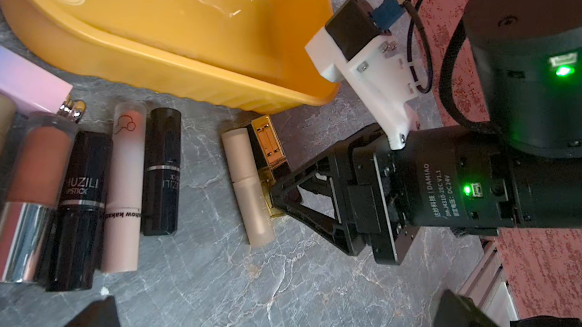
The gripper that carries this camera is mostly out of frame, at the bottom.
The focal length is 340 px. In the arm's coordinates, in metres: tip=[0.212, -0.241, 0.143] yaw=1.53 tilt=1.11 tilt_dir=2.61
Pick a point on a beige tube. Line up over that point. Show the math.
Beige tube: pixel (236, 142)
Going straight down, the gripper lands at: (105, 304)
Offset right in the picture: about 0.071 m
Offset up in the picture: about 0.106 m
Picture right, in the arm's axes = (cos(yaw), sin(yaw)) = (cos(1.53), sin(1.53)) = (0.041, 0.999)
Picture up, in the arm's axes = (-sin(yaw), cos(yaw)) = (-0.999, 0.041)
Move = offset right * picture right + offset up * picture up = 0.071 * (0.041, 0.999) + 0.106 * (-0.999, 0.041) = (-0.103, 0.075) m
Target = tip + move = (0.212, -0.241) + (-0.103, 0.075) = (0.109, -0.166) m
Length of the move = sqrt((-0.103)^2 + 0.075^2) = 0.127 m
Lined up to begin with (within 0.02 m)? 0.127 >= 0.02, so no
